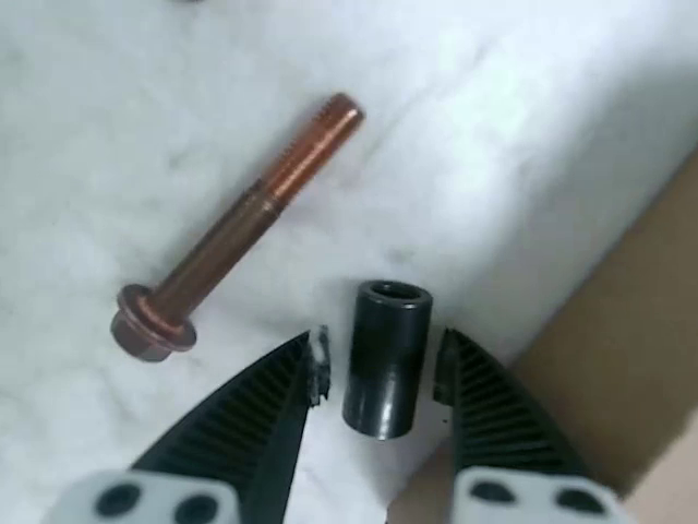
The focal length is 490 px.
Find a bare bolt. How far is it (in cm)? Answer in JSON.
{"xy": [235, 229], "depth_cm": 10.8}
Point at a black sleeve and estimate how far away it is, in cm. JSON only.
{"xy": [387, 361], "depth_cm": 11.6}
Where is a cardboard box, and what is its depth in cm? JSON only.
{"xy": [611, 361], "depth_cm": 10.0}
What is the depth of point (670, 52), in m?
0.114
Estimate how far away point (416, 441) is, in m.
0.135
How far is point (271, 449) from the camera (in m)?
0.090
